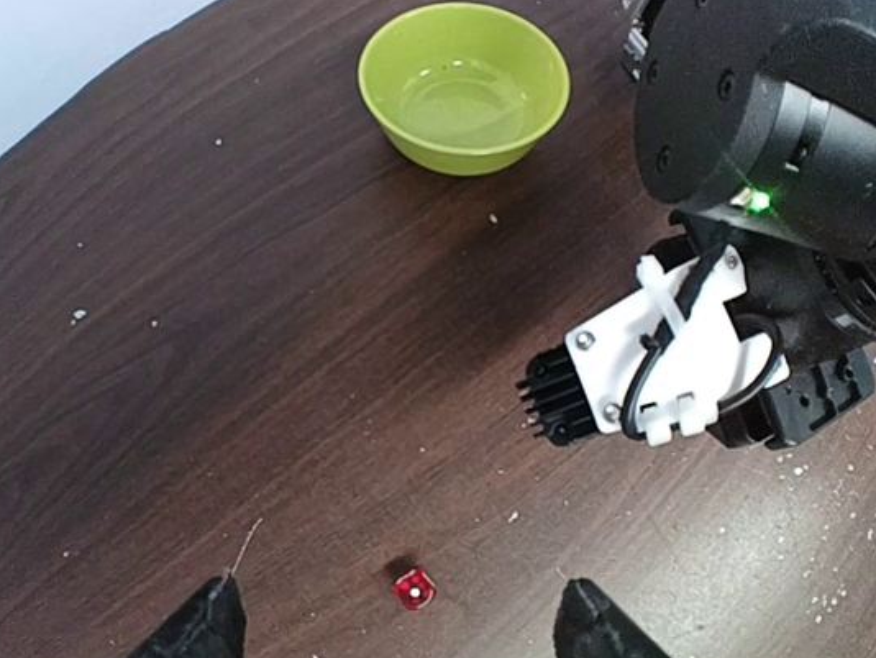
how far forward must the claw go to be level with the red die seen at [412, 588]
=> 11 centimetres
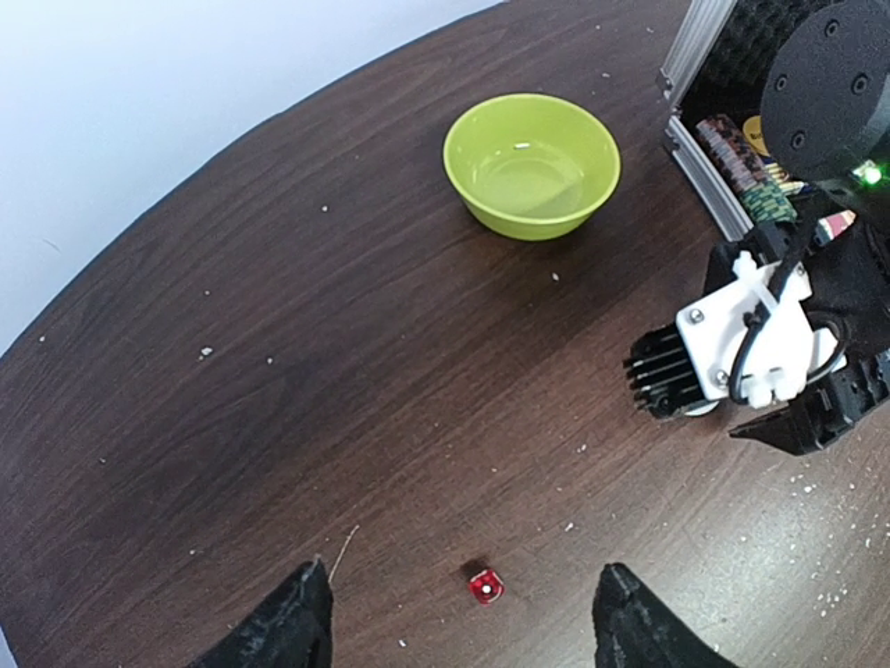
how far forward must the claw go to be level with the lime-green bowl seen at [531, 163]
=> 29 centimetres
